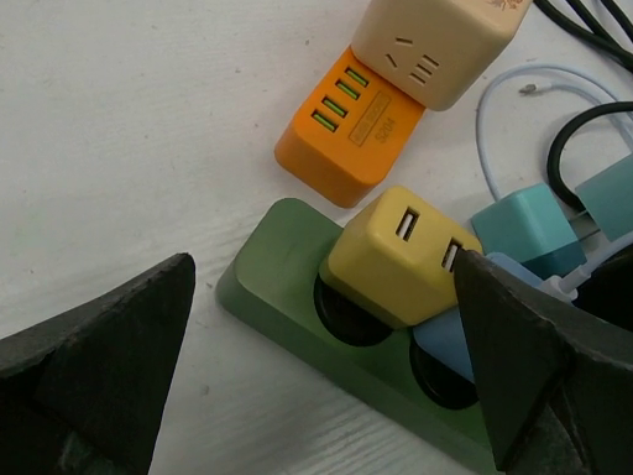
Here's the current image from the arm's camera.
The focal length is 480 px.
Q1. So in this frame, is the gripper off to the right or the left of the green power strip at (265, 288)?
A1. right

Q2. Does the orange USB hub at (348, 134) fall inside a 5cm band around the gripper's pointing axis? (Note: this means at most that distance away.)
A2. yes

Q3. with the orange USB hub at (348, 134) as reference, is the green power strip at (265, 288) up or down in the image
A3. down

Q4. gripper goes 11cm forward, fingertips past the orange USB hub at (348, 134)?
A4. yes

